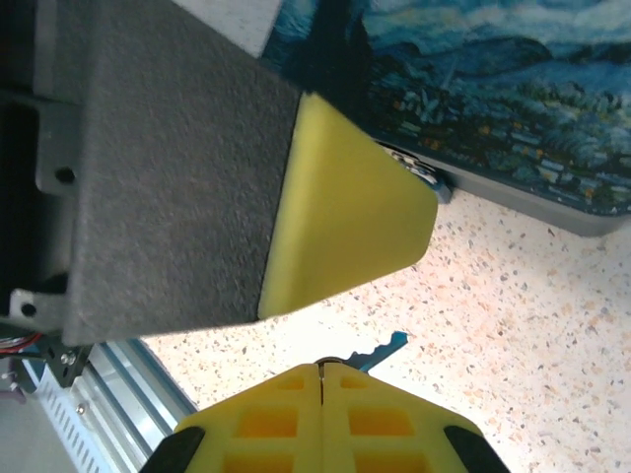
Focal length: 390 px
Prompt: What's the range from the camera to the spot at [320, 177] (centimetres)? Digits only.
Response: 5.6

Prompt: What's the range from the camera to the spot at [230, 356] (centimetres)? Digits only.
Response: 28.1

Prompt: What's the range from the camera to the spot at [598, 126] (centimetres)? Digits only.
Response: 11.5

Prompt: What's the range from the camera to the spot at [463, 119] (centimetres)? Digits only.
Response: 13.7

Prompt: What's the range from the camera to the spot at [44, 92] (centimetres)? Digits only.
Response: 6.0

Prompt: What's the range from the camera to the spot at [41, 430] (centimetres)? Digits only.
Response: 41.0

